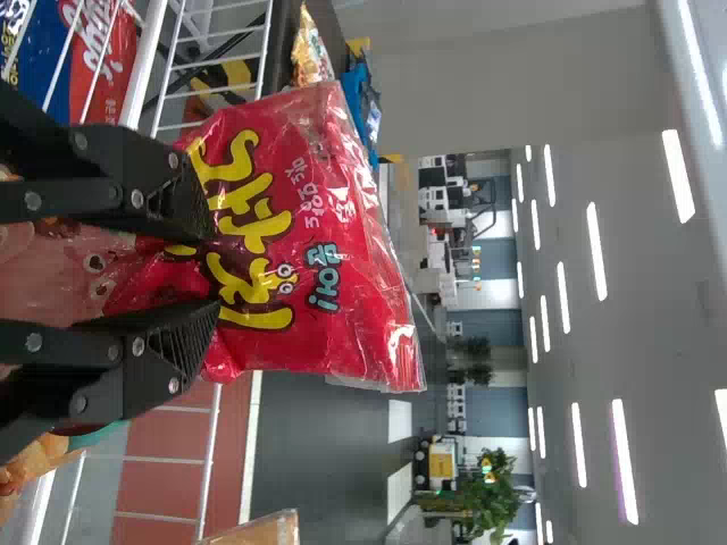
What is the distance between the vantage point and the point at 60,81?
287mm

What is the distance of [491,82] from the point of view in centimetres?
183.0

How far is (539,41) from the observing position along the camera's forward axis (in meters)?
1.637

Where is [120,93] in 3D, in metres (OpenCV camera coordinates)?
(-0.180, -0.128, 0.322)

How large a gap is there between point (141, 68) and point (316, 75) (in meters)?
0.868

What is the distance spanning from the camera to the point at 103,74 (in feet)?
1.021

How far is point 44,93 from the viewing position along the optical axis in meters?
0.277

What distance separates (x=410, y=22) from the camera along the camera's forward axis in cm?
169.0

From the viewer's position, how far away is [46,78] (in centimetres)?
28.0

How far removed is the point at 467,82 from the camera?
6.061 ft

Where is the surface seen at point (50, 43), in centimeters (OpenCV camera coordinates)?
(-20.5, -14.6, 28.6)

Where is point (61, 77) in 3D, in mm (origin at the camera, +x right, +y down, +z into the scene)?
(-199, -125, 288)

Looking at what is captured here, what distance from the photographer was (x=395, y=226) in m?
6.149

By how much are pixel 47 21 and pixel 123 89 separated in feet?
0.180
